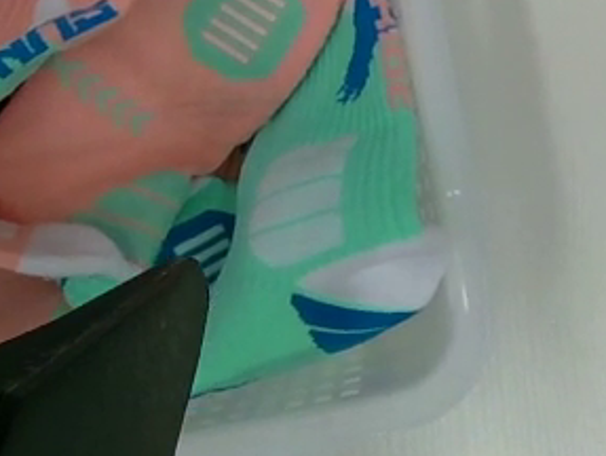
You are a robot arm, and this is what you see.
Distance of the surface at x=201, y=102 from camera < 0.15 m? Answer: no
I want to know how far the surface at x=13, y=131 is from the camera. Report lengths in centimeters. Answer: approx. 33.8 cm
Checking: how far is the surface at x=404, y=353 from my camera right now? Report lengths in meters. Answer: approx. 0.302 m
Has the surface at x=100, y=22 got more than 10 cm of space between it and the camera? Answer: yes
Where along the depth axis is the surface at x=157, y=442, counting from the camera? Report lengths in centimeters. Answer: approx. 13.4 cm
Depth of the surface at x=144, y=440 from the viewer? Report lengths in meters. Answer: approx. 0.130 m
